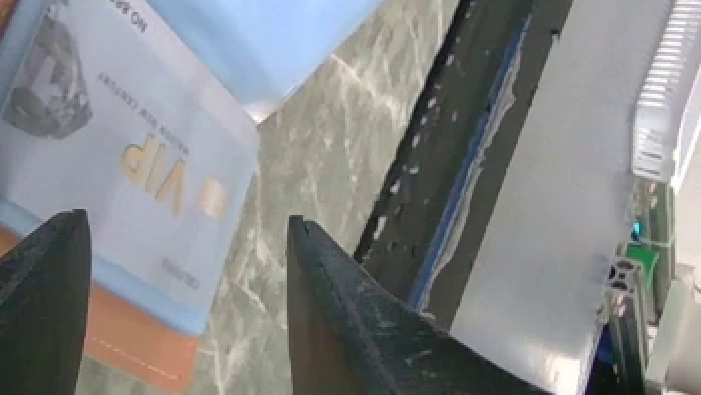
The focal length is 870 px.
Q: Kindly provide the distance between the spot at (627, 73) and the spot at (497, 389). In meters, please.
A: 0.707
Q: Measure how far the spot at (392, 383) and the spot at (1, 87) are from each other. In meters, please.
A: 0.103
Q: Measure the straight-line distance from the spot at (549, 183) to the spot at (404, 105). In meters, please.
A: 0.248
Q: Which is further off, the spot at (392, 383) or the spot at (404, 105)?
A: spot at (404, 105)
Q: From where this photo was taken, how far away is the spot at (627, 73) (meters)?
A: 0.744
Q: How far into the scene is the spot at (1, 87), counting from the camera (meters)?
A: 0.150
